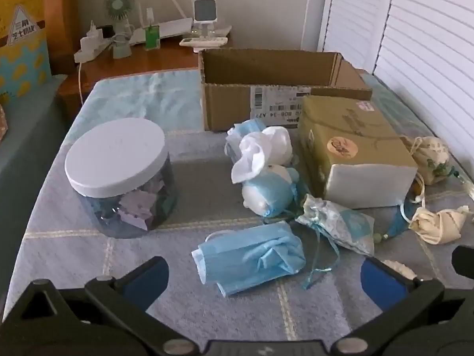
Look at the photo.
[request] After trading the spots of the white-lidded jar and the blue drawstring pouch near (334, 227), which way would the white-lidded jar have moved in the picture, right or left?
[reply] right
[request] Dragging the mouse pointer from the blue-white plush toy to the white-lidded jar in this image, which way would it move, right or left?
[reply] left
[request] Project the centers of the cream pouch near (441, 227) and the blue drawstring pouch near (334, 227) onto the image's horizontal axis. Which end of the resulting interval, right or left, comes from the blue drawstring pouch near (334, 227)?
[reply] left
[request] Which side of the photo, top or bottom, should a crop start from so that the fan disappears before the cream pouch near (441, 227)?
[reply] top
[request] If a sideways scanning beam hits the cream pouch near (441, 227) after the crumpled blue face mask, is it travelling toward the right or left?
[reply] right
[request] If I push the fan from its right side, will it move toward the centre or away from the centre of the photo?
[reply] away from the centre
